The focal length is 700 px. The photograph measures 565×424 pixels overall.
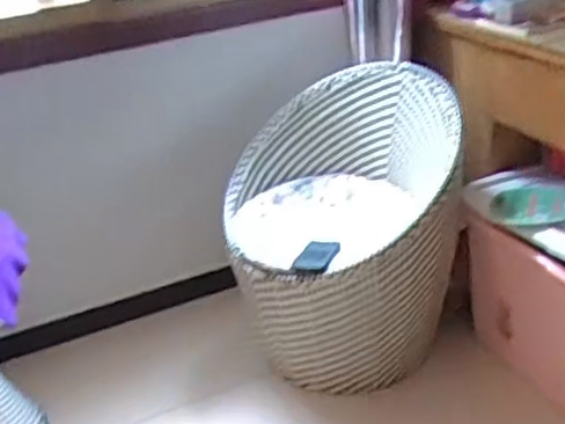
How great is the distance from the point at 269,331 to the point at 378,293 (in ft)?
0.96

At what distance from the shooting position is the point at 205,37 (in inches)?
81.19

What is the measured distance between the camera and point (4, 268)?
143.5 centimetres

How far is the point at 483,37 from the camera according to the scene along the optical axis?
1.76 meters

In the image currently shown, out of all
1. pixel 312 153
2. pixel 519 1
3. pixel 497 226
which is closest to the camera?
pixel 497 226

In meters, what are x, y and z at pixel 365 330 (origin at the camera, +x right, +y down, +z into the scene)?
(0.201, 0.288, 1.697)

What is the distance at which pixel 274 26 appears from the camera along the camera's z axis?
2193 mm

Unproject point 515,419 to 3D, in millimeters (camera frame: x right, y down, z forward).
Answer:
(626, 558, 1876)

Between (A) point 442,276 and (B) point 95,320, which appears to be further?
(B) point 95,320

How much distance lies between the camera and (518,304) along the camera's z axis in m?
1.72

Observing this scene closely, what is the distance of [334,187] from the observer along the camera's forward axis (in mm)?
1937

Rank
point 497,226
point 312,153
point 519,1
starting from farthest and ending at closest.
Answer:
point 312,153 → point 519,1 → point 497,226

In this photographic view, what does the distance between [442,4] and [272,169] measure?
0.69 m

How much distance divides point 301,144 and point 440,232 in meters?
0.59

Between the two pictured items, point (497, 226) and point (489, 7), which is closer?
point (497, 226)

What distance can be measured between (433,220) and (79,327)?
115.1 centimetres

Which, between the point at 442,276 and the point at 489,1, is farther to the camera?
the point at 489,1

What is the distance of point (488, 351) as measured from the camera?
1.83 m

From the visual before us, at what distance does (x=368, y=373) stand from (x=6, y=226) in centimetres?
93.7

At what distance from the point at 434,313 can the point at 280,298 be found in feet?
1.35

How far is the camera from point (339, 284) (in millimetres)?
1568

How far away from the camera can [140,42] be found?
1977mm

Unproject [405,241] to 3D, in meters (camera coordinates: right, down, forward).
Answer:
(0.272, 0.065, 1.543)
